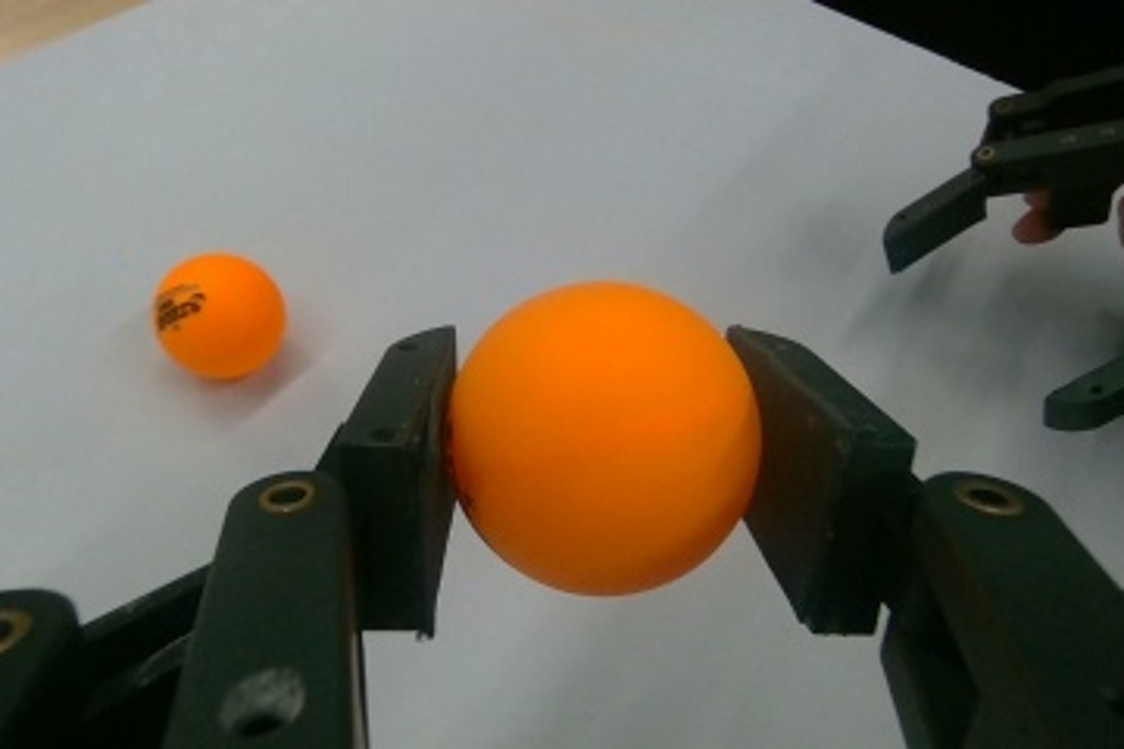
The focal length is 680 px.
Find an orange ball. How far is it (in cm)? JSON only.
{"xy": [220, 307], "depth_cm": 20.3}
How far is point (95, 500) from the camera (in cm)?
20.2
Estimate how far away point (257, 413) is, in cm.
22.4
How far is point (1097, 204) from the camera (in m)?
0.24
